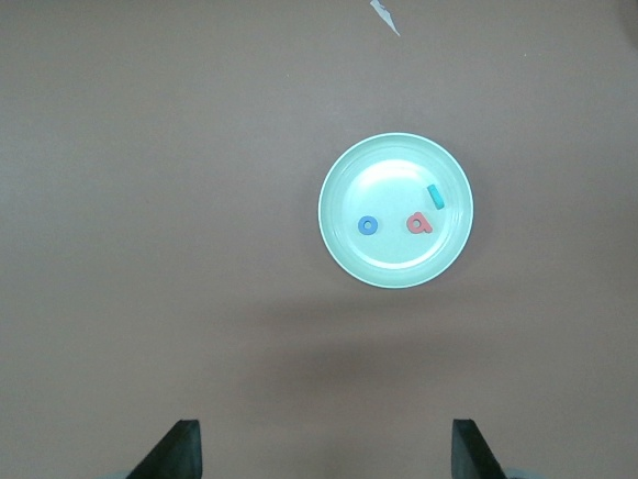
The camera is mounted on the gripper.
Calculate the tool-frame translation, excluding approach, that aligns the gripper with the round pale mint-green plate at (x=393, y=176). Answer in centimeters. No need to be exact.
Shift 6 centimeters to the right and 15 centimeters up.

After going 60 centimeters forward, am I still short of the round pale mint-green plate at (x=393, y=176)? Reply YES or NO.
NO

